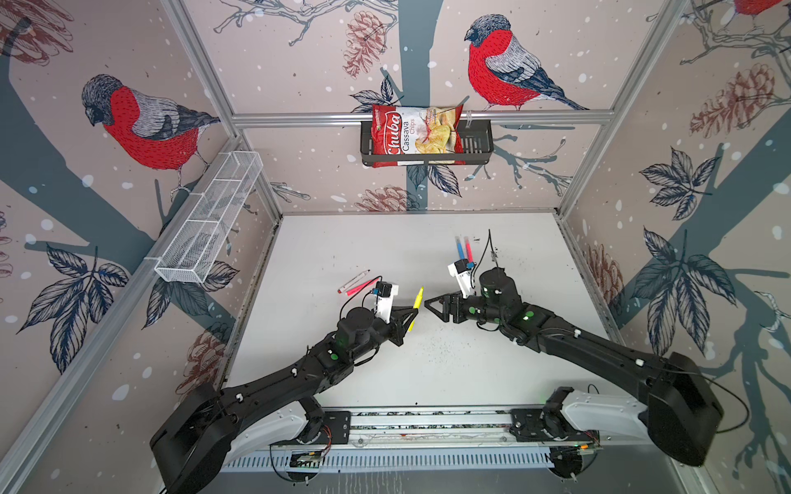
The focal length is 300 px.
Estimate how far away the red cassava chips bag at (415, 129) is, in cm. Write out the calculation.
Physical size: about 25.0 cm
Edge pixels: (373, 129), (457, 129)
Apparent size = 457 - 373 = 84 px
Depth = focal length * physical size / apparent size = 300 * 25.0 / 84 = 89.3 cm
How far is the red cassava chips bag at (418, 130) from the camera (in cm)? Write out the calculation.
Physical size: about 13.3 cm
Edge pixels: (418, 106), (418, 153)
Apparent size = 153 - 106 = 47 px
Depth = focal length * physical size / apparent size = 300 * 13.3 / 47 = 84.9 cm
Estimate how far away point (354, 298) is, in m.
0.569
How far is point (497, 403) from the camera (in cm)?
80.5
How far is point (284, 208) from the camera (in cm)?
125.7
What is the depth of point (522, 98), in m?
0.931
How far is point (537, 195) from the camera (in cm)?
122.7
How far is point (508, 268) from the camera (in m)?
1.070
